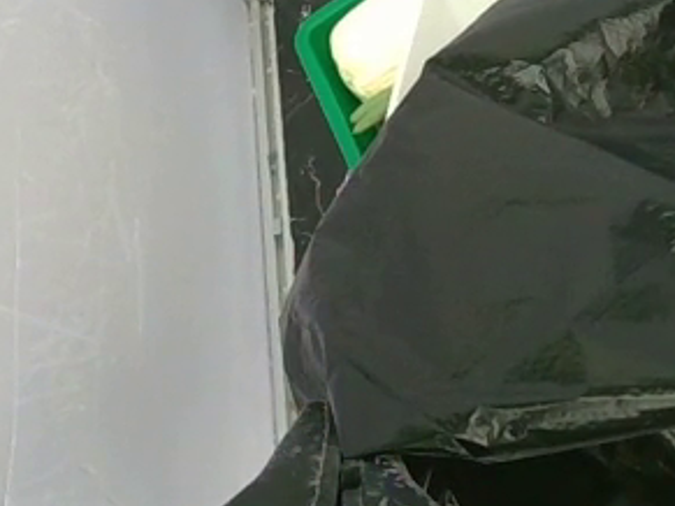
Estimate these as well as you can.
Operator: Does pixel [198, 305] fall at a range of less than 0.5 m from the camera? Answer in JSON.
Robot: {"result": false}
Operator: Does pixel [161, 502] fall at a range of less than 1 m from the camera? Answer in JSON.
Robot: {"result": true}
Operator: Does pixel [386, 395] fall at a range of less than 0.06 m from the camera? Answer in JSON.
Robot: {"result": false}
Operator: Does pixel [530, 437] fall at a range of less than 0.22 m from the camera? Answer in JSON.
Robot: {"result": true}
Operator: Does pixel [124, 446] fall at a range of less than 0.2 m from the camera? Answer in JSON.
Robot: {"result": false}
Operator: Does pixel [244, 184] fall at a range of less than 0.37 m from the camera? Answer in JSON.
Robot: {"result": false}
